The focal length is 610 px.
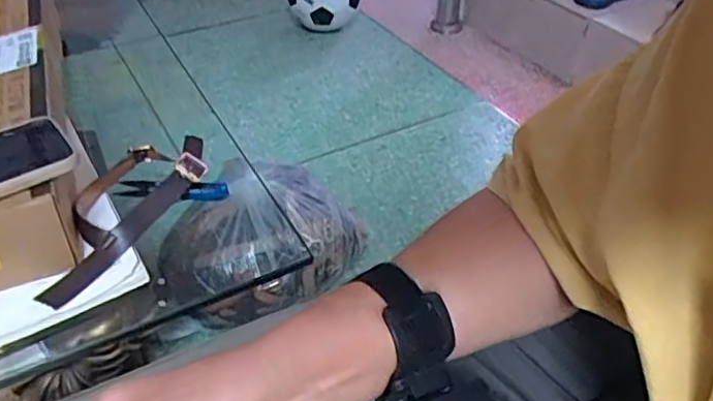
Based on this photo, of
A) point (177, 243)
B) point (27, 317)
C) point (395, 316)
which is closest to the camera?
point (395, 316)

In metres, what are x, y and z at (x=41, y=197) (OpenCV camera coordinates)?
(-0.216, -0.002, 0.417)

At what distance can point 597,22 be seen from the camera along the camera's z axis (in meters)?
1.461

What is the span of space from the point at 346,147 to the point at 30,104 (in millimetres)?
849

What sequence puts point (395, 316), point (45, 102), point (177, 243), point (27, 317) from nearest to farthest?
point (395, 316) < point (27, 317) < point (45, 102) < point (177, 243)

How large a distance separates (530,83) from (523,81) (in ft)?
0.069

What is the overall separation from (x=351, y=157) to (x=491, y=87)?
47.1 cm

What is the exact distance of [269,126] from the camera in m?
1.434

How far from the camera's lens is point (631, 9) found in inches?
58.79

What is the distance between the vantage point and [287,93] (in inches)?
61.23

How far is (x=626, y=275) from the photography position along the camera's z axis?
0.965 ft

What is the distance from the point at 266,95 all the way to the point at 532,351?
1.265m

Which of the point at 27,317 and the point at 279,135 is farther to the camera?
the point at 279,135

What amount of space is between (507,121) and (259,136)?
1.904 ft

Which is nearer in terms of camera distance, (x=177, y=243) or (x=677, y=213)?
(x=677, y=213)

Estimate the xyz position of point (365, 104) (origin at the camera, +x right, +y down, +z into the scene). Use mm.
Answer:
(21, -231, 1470)

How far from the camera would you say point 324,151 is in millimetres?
1319

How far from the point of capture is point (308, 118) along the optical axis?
1450mm

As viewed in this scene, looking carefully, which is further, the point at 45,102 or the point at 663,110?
the point at 45,102

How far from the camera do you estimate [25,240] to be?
428 mm

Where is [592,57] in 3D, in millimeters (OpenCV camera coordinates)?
(572, -348, 1483)

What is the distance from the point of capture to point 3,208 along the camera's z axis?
408 mm

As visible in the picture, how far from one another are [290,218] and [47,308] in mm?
488
